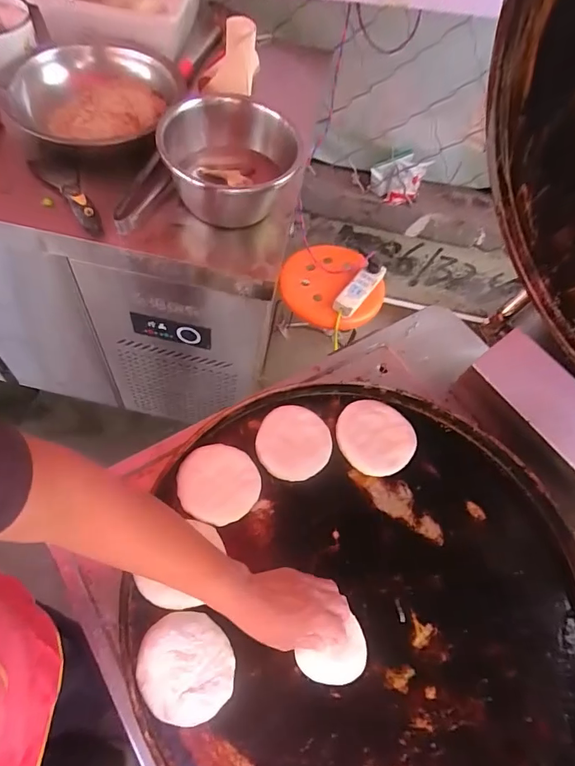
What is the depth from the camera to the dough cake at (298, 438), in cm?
61.7
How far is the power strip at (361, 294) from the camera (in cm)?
113.2
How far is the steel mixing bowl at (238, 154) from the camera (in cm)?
69.2
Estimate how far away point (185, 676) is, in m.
0.47
